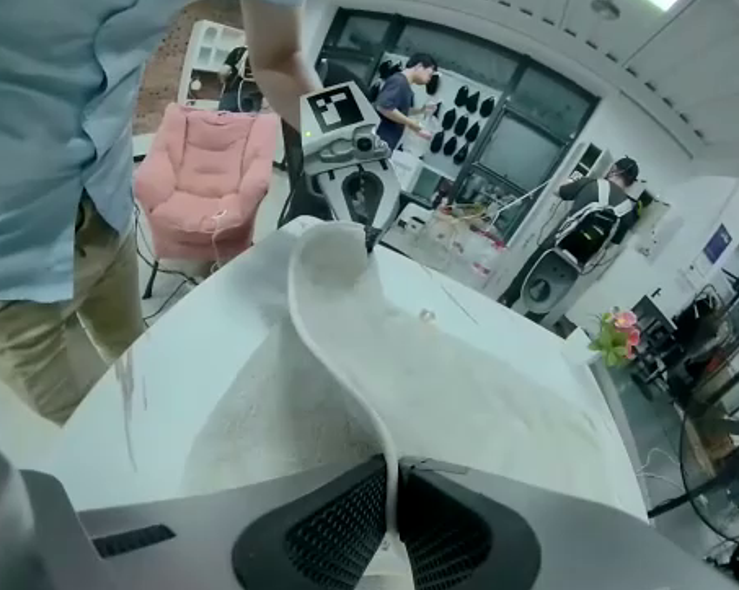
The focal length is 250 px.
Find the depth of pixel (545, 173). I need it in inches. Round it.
Somewhere near 95 inches.
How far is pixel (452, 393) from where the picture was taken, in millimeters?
I'd estimate 242 millimeters.
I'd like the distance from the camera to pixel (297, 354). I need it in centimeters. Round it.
Looks like 22 centimeters.
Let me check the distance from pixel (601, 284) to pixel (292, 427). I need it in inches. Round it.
Just about 119 inches.
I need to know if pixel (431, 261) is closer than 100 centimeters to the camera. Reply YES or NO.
NO
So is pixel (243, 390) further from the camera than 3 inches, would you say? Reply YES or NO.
YES
